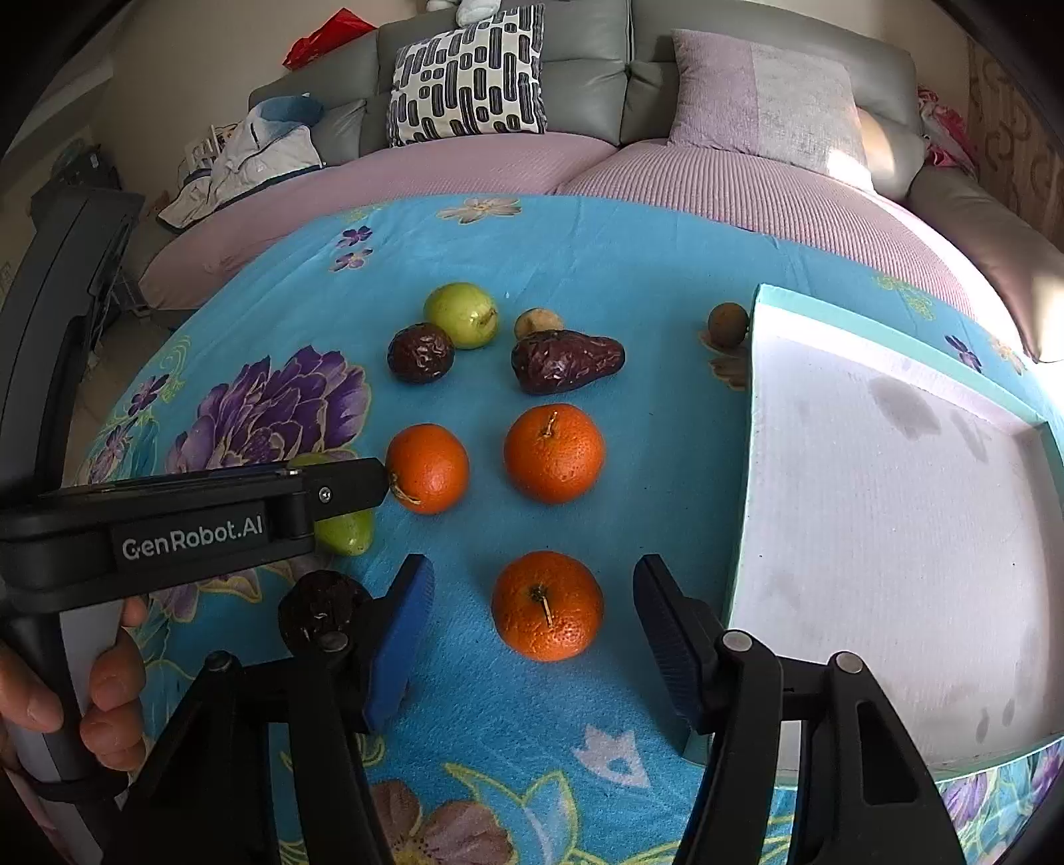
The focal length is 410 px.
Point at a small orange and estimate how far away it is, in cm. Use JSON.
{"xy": [544, 599], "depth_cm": 11.4}
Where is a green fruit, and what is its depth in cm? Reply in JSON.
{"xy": [459, 307], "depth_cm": 20.8}
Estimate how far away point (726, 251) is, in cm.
27.0
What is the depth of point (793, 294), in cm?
17.9
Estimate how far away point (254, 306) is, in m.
0.298
